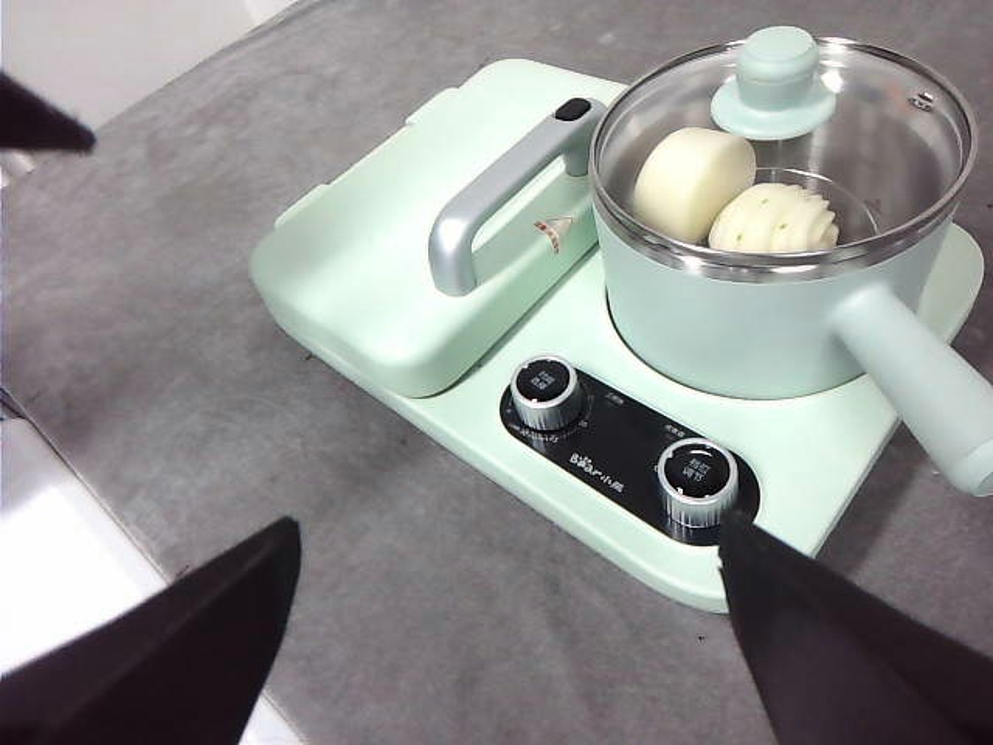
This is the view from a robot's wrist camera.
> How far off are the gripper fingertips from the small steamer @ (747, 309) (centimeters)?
about 19.3 cm
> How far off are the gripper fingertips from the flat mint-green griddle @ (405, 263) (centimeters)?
about 28.5 cm
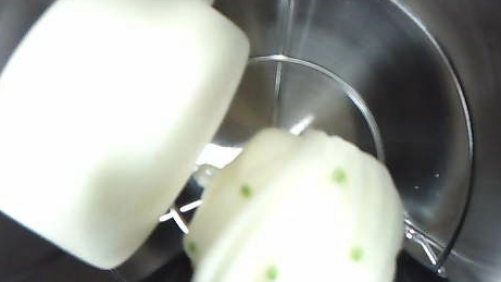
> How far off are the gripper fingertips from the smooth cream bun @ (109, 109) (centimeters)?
about 6.1 cm
